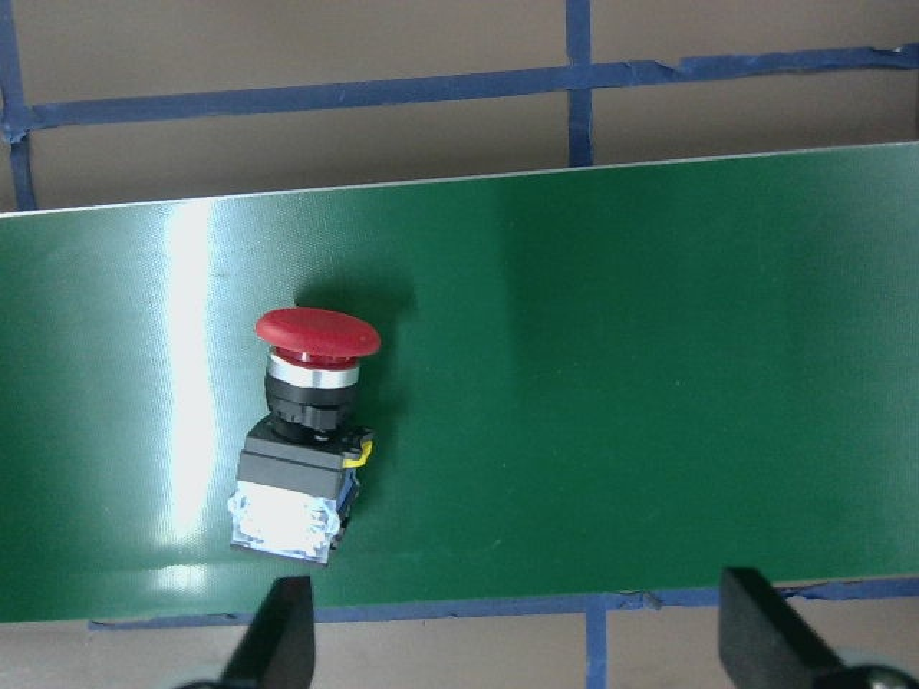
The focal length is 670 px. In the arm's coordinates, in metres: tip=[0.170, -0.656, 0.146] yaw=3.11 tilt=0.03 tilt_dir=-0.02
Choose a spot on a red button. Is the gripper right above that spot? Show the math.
Red button: pixel (320, 338)
Spot straight below the gripper: (503, 484)
Offset right in the picture ≈ -0.055 m
Offset up in the picture ≈ 0.056 m
Picture right, in the arm's axes = (cos(yaw), sin(yaw)) = (cos(3.11), sin(3.11)) = (-1.000, 0.032)
Picture up, in the arm's axes = (-sin(yaw), cos(yaw)) = (-0.032, -1.000)
Move = offset right × picture right + offset up × picture up = -0.055 × (-1.000, 0.032) + 0.056 × (-0.032, -1.000) = (0.053, -0.058) m
Target = tip + move = (0.170, -0.656) + (0.053, -0.058) = (0.223, -0.714) m
Distance to move = √(0.053² + (-0.058)²) = 0.079 m
Lined up (within 0.02 m)? 0.079 ≥ 0.02, so no
